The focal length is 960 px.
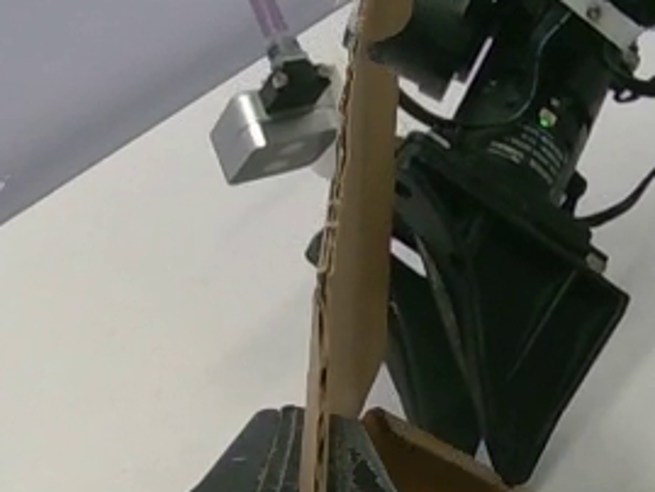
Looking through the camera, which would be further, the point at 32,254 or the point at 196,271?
the point at 32,254

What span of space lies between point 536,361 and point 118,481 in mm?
240

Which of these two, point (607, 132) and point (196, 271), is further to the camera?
point (607, 132)

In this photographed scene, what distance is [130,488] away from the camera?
1.549ft

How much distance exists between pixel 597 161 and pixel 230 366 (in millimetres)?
287

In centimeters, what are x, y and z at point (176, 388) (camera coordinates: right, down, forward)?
(-8.4, 8.0, 52.8)

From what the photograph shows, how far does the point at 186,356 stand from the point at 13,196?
281mm

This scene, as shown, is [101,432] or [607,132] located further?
[607,132]

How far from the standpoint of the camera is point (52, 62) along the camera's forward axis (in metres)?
0.775

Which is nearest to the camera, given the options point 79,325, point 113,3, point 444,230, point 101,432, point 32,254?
point 444,230

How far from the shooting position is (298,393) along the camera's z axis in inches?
20.03

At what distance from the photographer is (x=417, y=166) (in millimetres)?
337

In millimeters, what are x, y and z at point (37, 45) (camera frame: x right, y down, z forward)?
(-226, -155, 762)

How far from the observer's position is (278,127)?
364 millimetres

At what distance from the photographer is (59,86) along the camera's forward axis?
0.787m

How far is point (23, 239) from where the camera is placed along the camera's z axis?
0.687 meters

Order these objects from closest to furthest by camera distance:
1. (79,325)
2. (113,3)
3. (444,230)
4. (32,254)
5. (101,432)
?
(444,230) → (101,432) → (79,325) → (32,254) → (113,3)

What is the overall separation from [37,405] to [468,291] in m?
0.303

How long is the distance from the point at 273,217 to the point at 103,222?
0.422 feet

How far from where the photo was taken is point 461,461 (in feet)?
1.159

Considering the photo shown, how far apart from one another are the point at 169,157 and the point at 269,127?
1.328 ft

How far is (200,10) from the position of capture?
34.72 inches

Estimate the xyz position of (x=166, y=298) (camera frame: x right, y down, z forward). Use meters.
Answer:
(-0.100, 0.034, 0.598)
